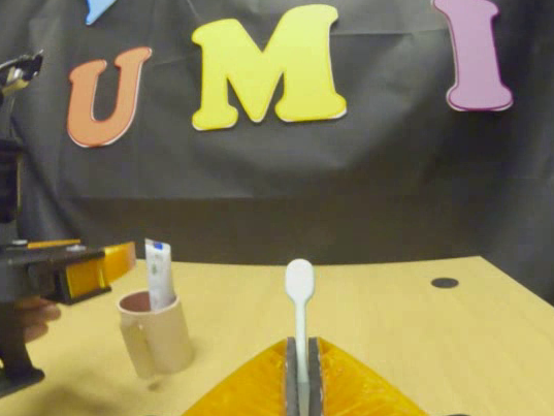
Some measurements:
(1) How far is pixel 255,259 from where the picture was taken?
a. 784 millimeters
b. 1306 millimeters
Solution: a
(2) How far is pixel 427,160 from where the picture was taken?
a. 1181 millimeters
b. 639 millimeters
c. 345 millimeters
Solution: b
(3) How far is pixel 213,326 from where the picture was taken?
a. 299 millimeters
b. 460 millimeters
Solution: b
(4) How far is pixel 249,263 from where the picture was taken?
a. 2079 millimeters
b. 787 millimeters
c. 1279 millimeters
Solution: b
